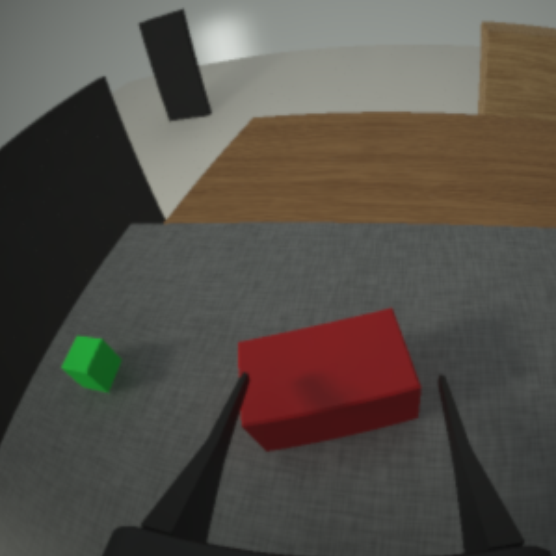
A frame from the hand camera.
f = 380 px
**Say the depth of the spot at [536, 79]. Answer in a sentence.**
Looking through the camera, the spot at [536, 79] is about 89.9 centimeters away.

**How far does the camera sit from the block seen at [328, 382]? Answer in a sentence.**
The distance between the lens and the block seen at [328, 382] is 18.2 centimeters.

**Find how much deeper the spot at [484, 183] is than the spot at [97, 391] in this image. Answer in a sentence.**
Behind the spot at [97, 391], at a greater camera distance, sits the spot at [484, 183], by 6.0 centimeters.

**depth of the spot at [439, 547]
Answer in a sentence.**
From where the picture was taken, the spot at [439, 547] is about 14.5 centimeters away.

